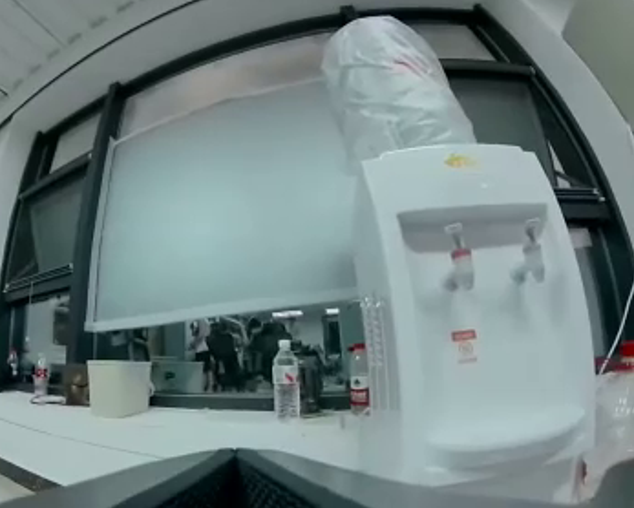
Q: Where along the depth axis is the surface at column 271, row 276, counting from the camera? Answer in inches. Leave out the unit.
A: 43.6
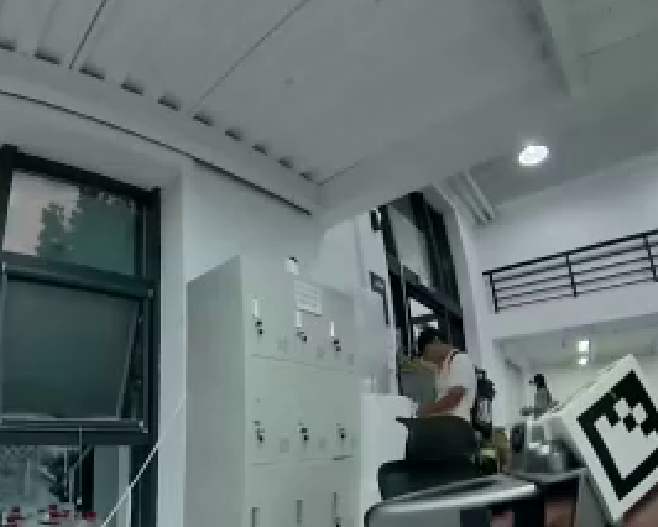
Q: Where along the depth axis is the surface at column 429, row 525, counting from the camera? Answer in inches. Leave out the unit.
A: 7.8
